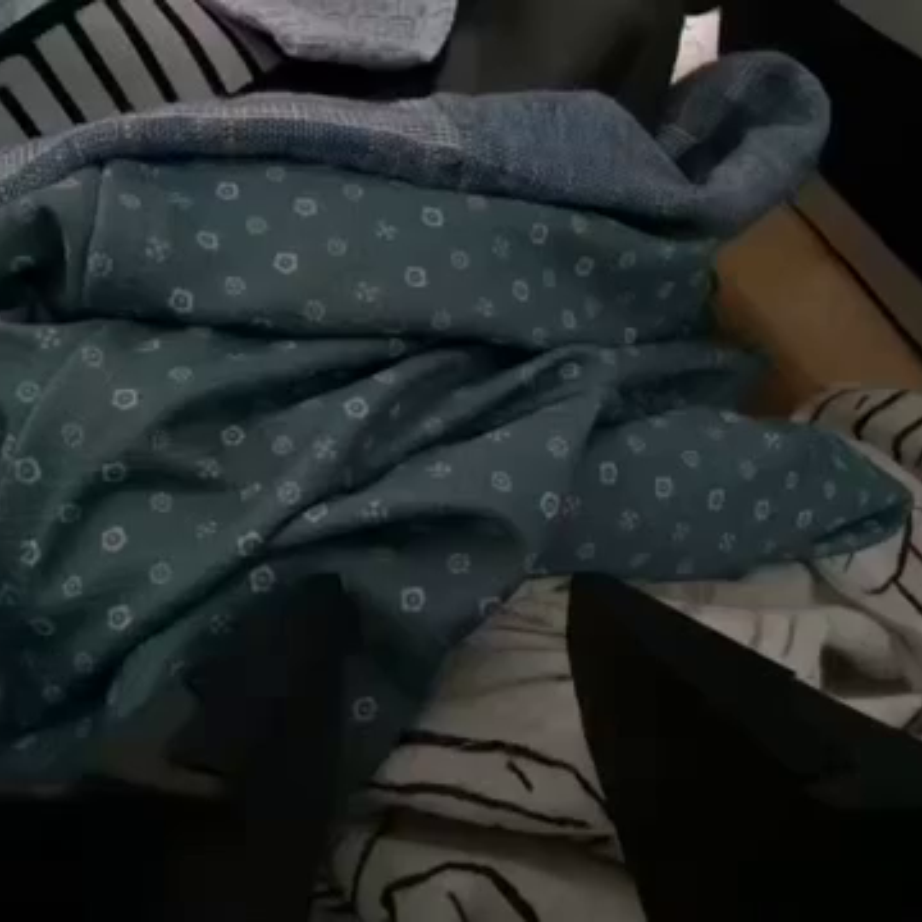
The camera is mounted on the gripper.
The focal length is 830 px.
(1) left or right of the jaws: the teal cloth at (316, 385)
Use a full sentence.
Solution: To line up with the teal cloth at (316, 385), the gripper must shift left.
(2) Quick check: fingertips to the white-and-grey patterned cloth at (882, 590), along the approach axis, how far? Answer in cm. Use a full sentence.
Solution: In the pointing direction, the distance still to close between the jaws and the white-and-grey patterned cloth at (882, 590) is 6.2 cm.
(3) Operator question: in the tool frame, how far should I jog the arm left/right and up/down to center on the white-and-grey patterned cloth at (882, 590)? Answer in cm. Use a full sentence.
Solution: To line the gripper up with the white-and-grey patterned cloth at (882, 590) in its own frame, it should move 10.0 cm to the right and 3.3 cm down.
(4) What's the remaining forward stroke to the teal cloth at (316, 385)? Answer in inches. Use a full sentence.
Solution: Measured along the approach axis, the fingertips are short of the teal cloth at (316, 385) by 0.6 in.
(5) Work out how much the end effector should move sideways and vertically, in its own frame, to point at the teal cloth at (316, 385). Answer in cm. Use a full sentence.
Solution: To line the gripper up with the teal cloth at (316, 385) in its own frame, it should move 1.8 cm to the left and 2.5 cm up.
